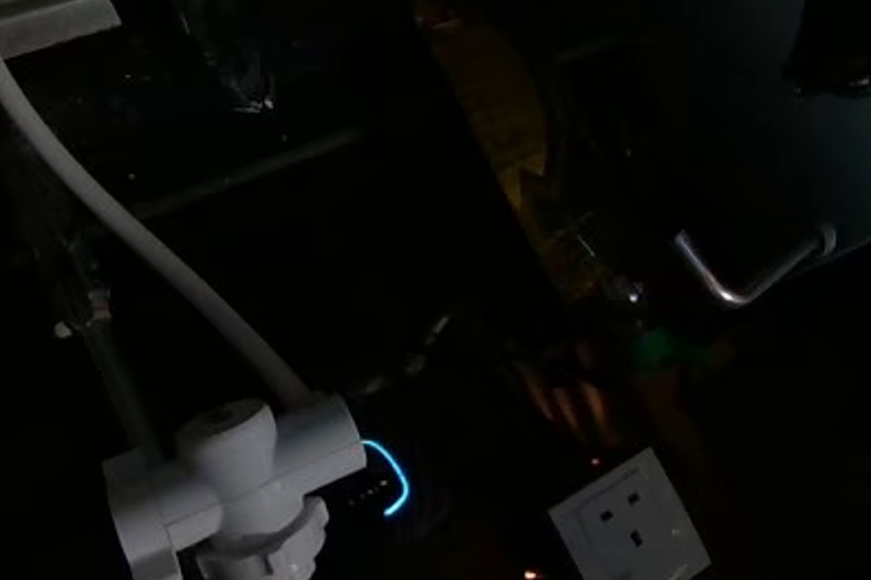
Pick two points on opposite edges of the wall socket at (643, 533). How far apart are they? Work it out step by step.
Real size ≈ 7.7 cm
Edges: (578, 569), (684, 511)
Size in pixels = √((684 - 578)² + (569 - 511)²) = 121 px
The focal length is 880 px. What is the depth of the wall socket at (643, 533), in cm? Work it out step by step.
Distance = focal length × real size / size in pixels = 880 × 7.7 / 121 = 56.0 cm
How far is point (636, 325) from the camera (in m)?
0.517
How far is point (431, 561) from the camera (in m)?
0.503
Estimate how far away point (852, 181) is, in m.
0.405
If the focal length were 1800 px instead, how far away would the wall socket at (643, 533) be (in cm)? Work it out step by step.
Distance = focal length × real size / size in pixels = 1800 × 7.7 / 121 = 114.5 cm
